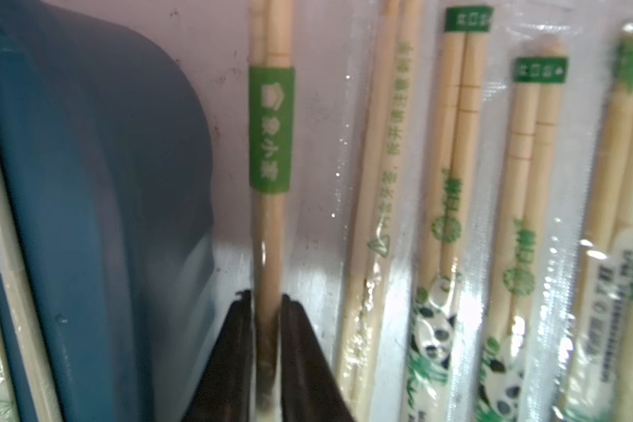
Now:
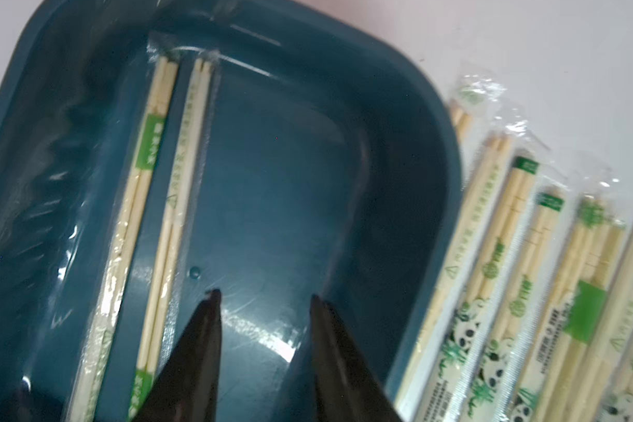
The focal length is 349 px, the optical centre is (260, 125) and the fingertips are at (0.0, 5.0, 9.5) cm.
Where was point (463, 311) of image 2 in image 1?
[420, 303]
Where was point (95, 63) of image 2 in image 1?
out of view
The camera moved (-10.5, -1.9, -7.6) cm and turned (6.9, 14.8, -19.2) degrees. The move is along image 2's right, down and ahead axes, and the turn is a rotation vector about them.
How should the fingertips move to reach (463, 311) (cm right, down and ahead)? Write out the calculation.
Match in image 1: (420, 303)
Lens distortion: small
Corrected for the turn = (420, 303) rotated by (-6.9, -14.8, 19.2) degrees = (257, 376)
Parallax in x = 257 - 463 = -206 px
Pixels from centre = 257 - 260 = -3 px
Depth = (focal length × move right - pixels from centre × move ahead) / parallax = (349 × (-10.5) - (-3) × (-7.6)) / (-206) = (-3664.5 - 22.8) / (-206) = -3687.3 / (-206) = 17.9 cm
Right of the camera ≈ 10.4 cm
Down from the camera ≈ 9.0 cm
Offset = (right, down, depth) - fingertips = (10.4, 9.0, 17.9) - (0.0, 5.0, 9.5) = (10.4, 4.0, 8.4) cm
Between the fingers? no
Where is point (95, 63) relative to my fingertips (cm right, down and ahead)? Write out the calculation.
Match in image 1: out of view, so can't triangulate
Depth ≈ 16.0 cm
Right of the camera ≈ -7.6 cm
Down from the camera ≈ -2.6 cm
Offset = (right, down, depth) - fingertips = (-7.6, -2.6, 16.0) - (0.0, 5.0, 9.5) = (-7.6, -7.6, 6.5) cm
Between the fingers? no
